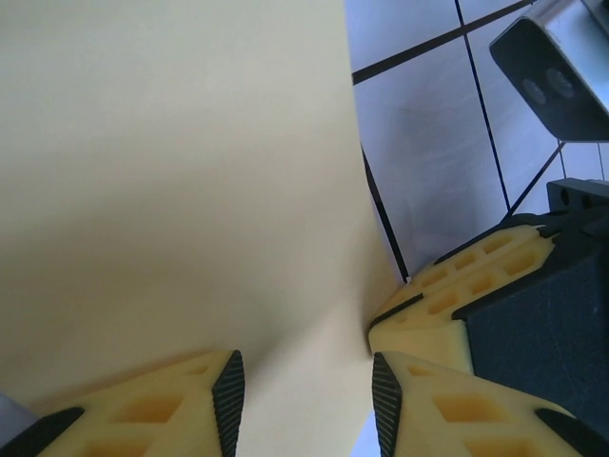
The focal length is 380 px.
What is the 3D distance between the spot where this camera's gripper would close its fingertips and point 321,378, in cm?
2.8

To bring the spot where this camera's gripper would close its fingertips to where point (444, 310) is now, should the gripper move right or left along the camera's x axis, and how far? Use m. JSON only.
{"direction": "right", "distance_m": 0.040}

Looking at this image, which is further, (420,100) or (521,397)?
(420,100)

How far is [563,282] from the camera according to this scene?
0.091 m

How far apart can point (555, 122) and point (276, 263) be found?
0.327 ft

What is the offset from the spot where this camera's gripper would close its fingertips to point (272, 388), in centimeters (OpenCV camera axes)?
(-1.0, 1.1, 1.3)

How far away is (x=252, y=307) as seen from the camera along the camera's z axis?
103 millimetres

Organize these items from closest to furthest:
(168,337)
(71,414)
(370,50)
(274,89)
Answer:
1. (71,414)
2. (168,337)
3. (274,89)
4. (370,50)

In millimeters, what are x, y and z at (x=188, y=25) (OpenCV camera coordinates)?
(-28, -51, 92)

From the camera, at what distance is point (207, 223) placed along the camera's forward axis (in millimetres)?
95

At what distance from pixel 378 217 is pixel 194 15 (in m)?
0.086

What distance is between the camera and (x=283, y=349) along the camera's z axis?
0.109 metres

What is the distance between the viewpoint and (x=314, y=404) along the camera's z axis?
0.117 meters

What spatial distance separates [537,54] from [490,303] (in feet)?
0.234

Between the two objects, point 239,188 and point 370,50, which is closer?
point 239,188

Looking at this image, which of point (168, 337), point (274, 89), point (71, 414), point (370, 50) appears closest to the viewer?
point (71, 414)

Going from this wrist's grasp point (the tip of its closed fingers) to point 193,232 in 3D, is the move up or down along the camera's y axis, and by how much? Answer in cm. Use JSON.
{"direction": "up", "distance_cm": 3.4}

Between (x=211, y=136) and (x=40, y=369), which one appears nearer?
(x=40, y=369)

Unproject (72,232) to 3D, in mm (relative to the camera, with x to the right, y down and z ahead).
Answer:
(-47, 0, 76)

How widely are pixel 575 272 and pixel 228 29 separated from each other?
0.350ft

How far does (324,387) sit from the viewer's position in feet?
0.391

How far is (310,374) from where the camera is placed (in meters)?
0.116

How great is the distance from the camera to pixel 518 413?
0.201 ft

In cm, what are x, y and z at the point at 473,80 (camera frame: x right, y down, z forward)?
(8.5, -7.5, 18.5)

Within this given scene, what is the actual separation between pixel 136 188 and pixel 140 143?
0.034 ft

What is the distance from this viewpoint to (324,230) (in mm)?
120
